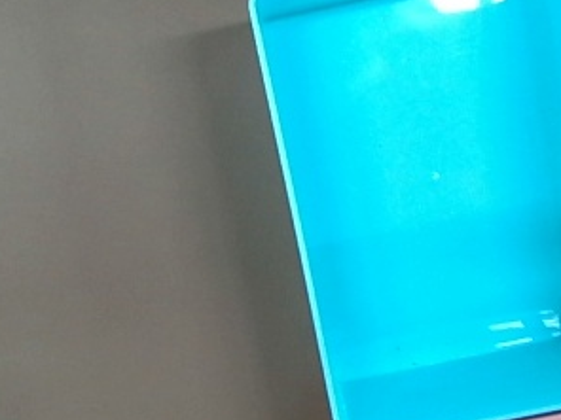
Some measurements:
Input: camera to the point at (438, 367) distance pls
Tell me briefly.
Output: 0.60m, roughly.
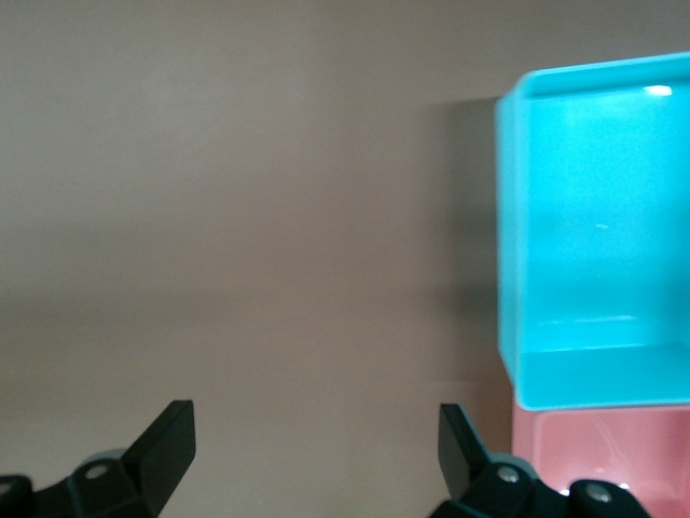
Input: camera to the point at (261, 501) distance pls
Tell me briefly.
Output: 0.59m, roughly.
